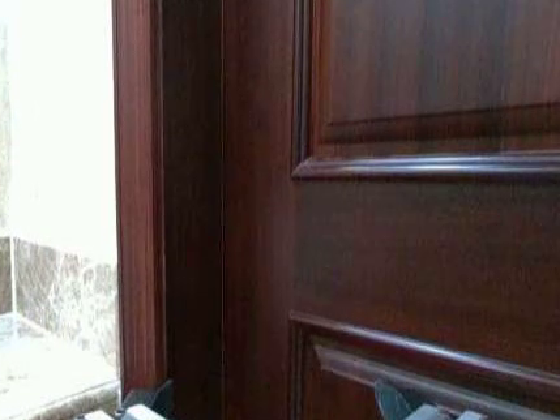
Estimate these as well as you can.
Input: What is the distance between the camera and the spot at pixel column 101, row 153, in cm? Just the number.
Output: 64.6
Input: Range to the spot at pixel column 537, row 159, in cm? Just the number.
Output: 37.7
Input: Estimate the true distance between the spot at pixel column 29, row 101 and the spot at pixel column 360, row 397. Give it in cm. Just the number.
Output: 70.1
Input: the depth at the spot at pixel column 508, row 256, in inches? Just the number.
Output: 15.1
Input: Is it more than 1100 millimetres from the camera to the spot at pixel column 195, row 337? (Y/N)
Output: N
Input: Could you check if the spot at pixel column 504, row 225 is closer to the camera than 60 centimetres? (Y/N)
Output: Y
